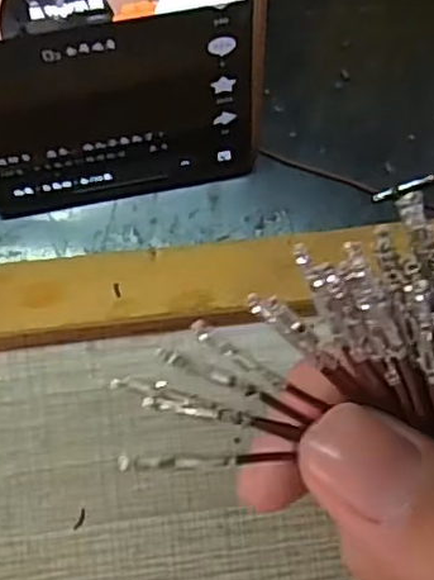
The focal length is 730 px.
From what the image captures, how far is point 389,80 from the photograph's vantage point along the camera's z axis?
0.728ft

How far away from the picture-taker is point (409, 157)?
219 mm

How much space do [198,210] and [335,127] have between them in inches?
1.94

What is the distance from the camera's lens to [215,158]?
0.676ft

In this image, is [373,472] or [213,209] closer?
[373,472]

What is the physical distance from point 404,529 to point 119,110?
0.482ft

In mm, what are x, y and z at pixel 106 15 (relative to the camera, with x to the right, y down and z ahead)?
(-22, -54, 147)

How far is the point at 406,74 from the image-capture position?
8.76 inches

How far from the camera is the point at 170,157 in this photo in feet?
0.679

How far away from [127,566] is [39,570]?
2.3 centimetres

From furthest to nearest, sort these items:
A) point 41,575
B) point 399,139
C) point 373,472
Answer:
point 399,139, point 41,575, point 373,472

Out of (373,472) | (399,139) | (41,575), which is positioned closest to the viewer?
(373,472)

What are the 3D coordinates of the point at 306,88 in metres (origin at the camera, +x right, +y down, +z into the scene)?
(0.027, -0.061, 0.221)

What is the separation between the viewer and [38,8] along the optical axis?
0.466 feet

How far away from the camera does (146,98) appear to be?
0.211 m

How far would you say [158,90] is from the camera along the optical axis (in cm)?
21.1

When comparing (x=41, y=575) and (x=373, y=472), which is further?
(x=41, y=575)

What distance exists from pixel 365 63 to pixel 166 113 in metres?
0.064

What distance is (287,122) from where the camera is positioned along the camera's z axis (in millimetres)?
221

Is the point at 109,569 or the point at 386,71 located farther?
the point at 386,71

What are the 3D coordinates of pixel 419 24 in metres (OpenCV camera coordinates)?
(0.063, -0.083, 0.226)

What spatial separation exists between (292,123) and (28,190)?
8.0 centimetres
